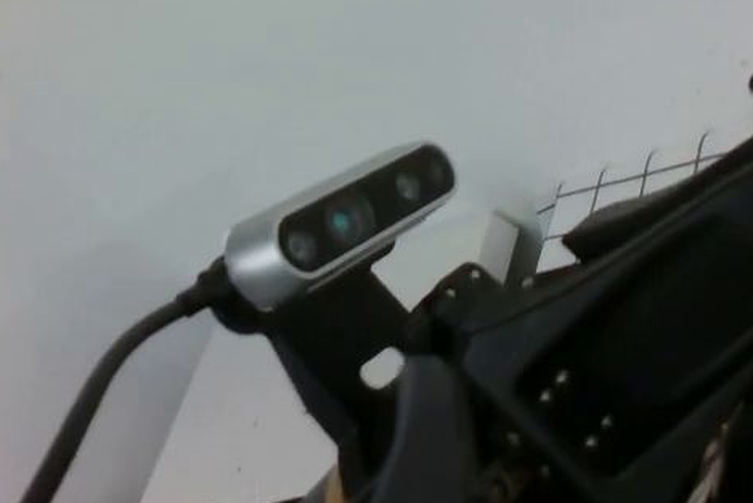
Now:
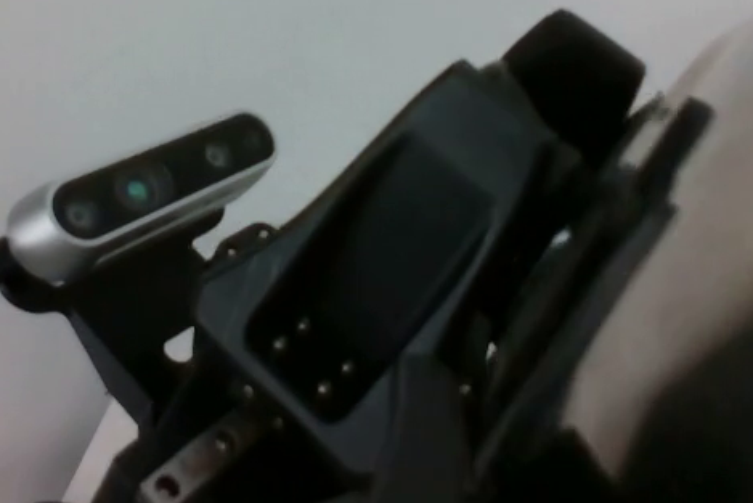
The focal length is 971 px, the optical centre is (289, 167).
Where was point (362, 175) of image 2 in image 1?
moved
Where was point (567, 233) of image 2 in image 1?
moved
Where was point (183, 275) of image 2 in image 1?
moved
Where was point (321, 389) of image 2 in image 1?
moved
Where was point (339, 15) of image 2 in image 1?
[341, 48]
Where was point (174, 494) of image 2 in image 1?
moved
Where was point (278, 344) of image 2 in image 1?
moved
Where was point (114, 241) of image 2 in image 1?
moved
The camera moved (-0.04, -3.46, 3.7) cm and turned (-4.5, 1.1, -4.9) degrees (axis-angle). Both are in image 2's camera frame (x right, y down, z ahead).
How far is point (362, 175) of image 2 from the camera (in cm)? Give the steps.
Same point in image 1: it moved, so can't triangulate
Estimated depth: about 16.8 cm
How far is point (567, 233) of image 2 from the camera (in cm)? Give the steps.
Same point in image 1: it moved, so can't triangulate
Estimated depth: about 16.6 cm
